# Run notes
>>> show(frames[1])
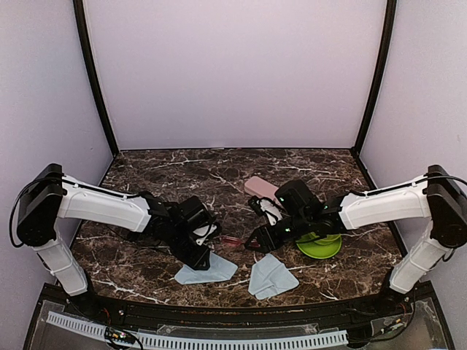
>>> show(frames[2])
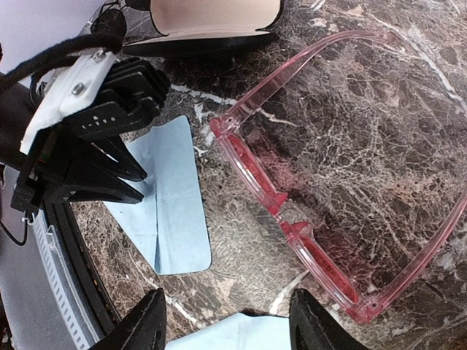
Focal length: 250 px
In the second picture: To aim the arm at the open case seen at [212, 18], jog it 1.5cm left and 13.5cm up.
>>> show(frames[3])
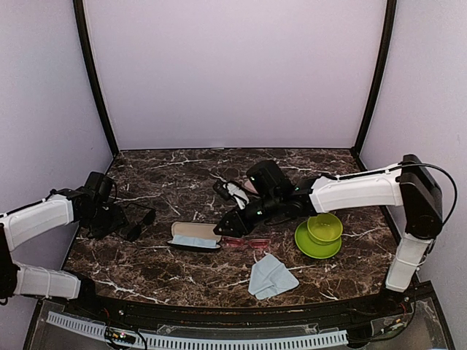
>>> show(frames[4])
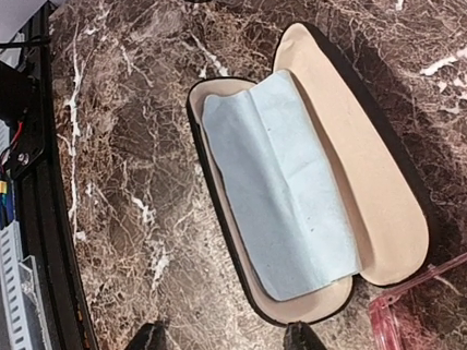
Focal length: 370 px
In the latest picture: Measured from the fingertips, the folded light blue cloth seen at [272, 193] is 12.8cm away.
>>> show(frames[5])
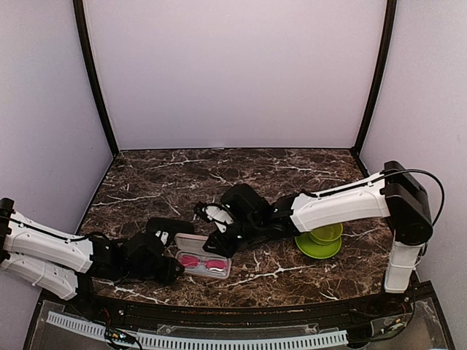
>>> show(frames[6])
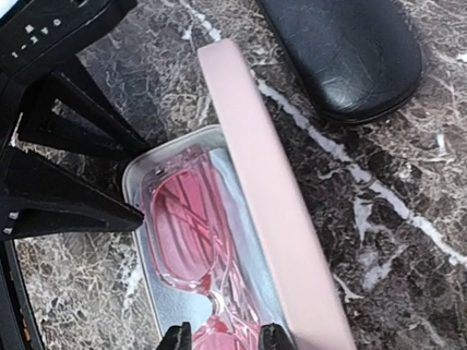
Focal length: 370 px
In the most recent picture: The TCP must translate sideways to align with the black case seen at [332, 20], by 5.0cm right.
